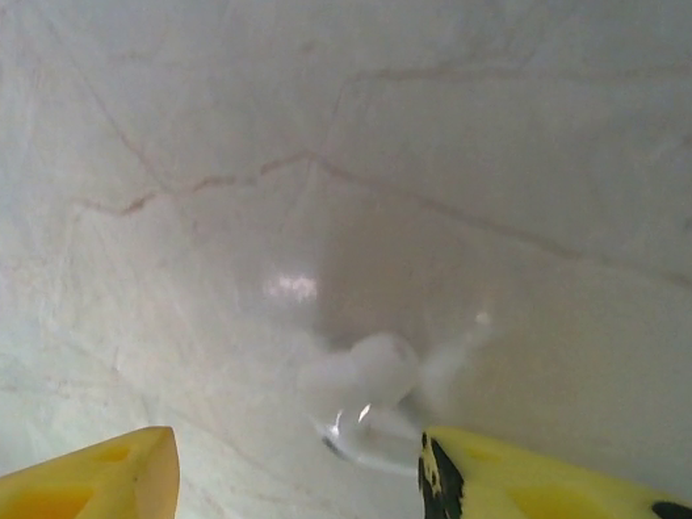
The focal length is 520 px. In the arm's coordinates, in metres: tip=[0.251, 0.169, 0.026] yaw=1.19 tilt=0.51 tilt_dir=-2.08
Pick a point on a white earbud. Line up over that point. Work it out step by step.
White earbud: at (372, 376)
Going straight down, the gripper lands at: (340, 395)
Error right in the image ≈ 0.006 m
Error up in the image ≈ 0.008 m
Image right, in the arm's axes = (cos(yaw), sin(yaw)) = (cos(1.19), sin(1.19)) = (0.372, 0.928)
Image up, in the arm's axes = (-sin(yaw), cos(yaw)) = (-0.928, 0.372)
Move = error right × image right + error up × image up = 0.006 × (0.372, 0.928) + 0.008 × (-0.928, 0.372) = (-0.005, 0.009) m
Goal = tip + move = (0.251, 0.169) + (-0.005, 0.009) = (0.246, 0.178) m
Distance to move = √((-0.005)² + 0.009²) = 0.010 m
Lined up before the move (within 0.02 m)? 0.010 < 0.02, so yes
